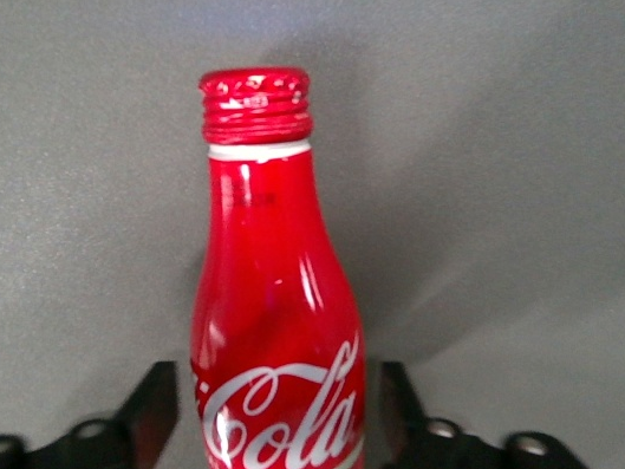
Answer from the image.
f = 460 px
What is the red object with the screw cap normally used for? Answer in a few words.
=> Holding a drink
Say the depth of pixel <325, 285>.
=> 11.2 cm
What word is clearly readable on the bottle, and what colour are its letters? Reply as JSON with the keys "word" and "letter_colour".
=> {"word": "Cola", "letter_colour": "white"}
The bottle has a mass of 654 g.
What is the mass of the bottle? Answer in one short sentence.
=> The bottle has a mass of 654 g.
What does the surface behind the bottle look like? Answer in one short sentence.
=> It is a plain grey surface with shadows across it.
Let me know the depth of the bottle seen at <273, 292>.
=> 10.6 cm
